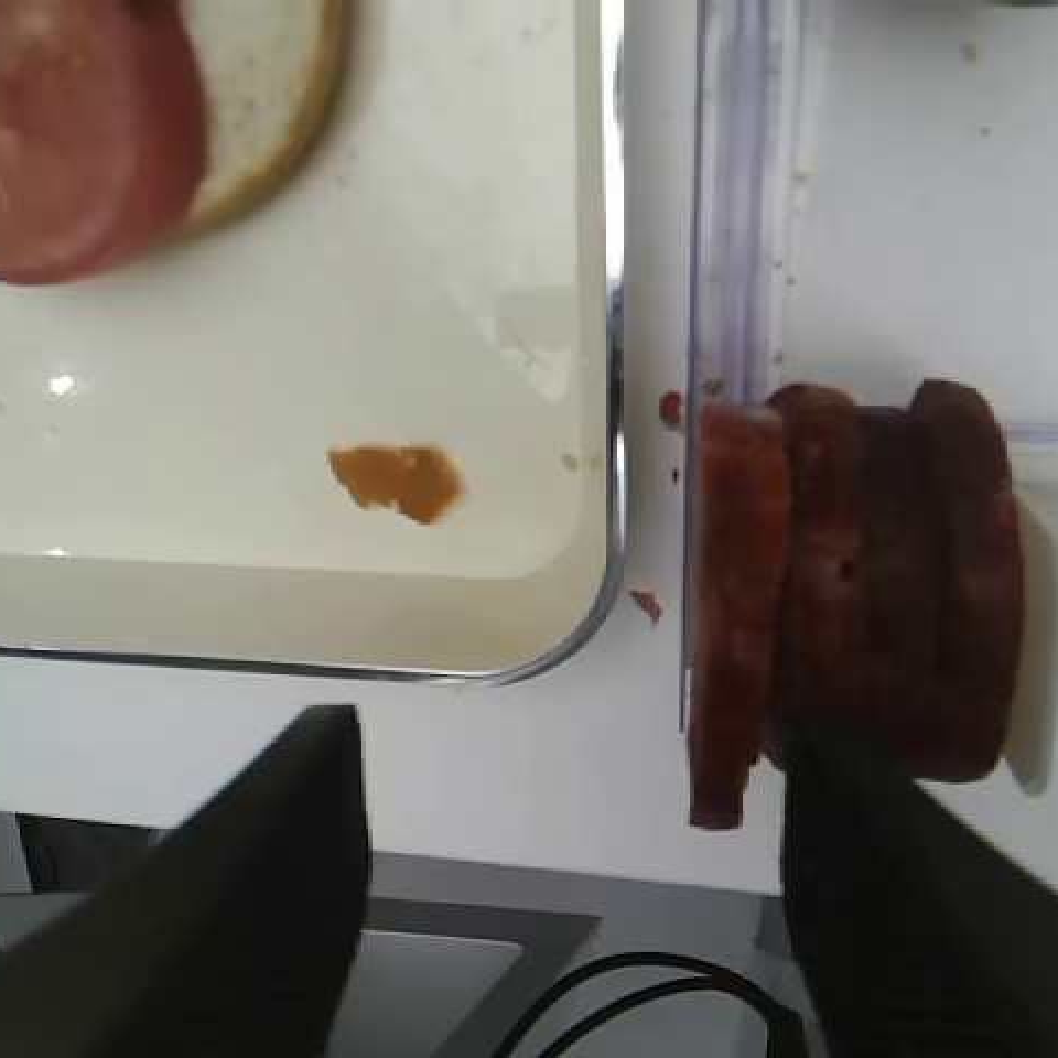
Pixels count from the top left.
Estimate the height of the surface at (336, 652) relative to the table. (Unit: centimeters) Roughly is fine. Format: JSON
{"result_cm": 2}

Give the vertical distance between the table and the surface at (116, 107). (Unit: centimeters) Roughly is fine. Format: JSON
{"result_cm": 3}

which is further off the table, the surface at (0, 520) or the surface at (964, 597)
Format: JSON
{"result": "surface at (964, 597)"}

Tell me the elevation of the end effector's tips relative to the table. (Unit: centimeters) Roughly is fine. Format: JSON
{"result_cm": 9}

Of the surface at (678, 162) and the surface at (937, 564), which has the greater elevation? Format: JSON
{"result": "surface at (937, 564)"}

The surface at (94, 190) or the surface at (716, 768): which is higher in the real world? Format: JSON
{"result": "surface at (716, 768)"}

